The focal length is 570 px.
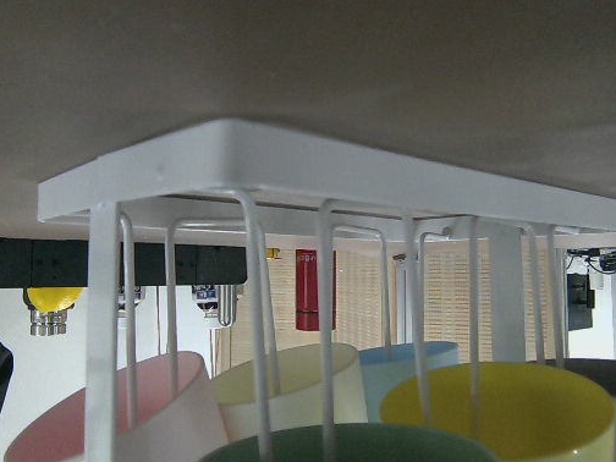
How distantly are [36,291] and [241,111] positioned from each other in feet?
2.257

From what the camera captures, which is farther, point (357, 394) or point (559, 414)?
point (357, 394)

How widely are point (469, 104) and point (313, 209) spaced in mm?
196

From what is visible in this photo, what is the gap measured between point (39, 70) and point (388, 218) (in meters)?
0.266

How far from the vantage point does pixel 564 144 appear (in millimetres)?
147

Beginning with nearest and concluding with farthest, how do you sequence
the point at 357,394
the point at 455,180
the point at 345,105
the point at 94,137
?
the point at 345,105 < the point at 94,137 < the point at 455,180 < the point at 357,394

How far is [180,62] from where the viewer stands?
0.089 m

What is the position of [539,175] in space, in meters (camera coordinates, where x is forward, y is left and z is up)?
(0.192, -0.079, 0.019)

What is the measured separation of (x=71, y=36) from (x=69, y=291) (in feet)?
2.324

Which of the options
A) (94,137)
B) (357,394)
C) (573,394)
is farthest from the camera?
(357,394)

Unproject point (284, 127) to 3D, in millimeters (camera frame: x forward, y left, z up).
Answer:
(126, 5, 23)

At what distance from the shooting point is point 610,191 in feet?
0.754

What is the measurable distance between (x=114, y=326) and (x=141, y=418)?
62mm

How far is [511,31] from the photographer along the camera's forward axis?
0.077 m

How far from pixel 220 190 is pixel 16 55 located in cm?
5.2

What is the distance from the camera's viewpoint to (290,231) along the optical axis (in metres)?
0.294

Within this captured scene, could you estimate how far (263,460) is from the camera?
15.1 centimetres

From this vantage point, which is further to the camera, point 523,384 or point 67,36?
point 523,384

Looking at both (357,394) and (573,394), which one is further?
(357,394)

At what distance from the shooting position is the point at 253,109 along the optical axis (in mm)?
115

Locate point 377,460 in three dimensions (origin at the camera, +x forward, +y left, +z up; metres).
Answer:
(0.170, -0.021, -0.068)

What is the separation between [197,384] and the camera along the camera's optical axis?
0.204m

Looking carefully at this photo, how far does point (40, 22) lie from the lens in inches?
2.93
